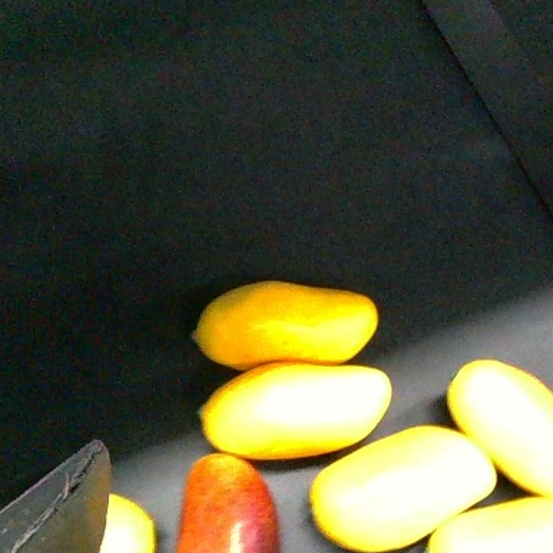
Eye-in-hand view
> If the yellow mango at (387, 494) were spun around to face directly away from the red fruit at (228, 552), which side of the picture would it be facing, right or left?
Right
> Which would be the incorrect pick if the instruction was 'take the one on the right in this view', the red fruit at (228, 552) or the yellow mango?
The red fruit
